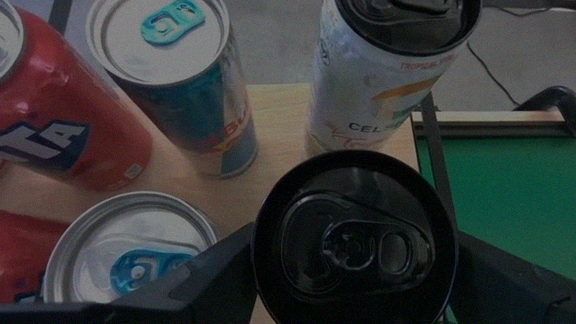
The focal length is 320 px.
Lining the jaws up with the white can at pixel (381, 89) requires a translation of 14 mm right and 46 mm up.
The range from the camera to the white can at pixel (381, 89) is 125 mm.
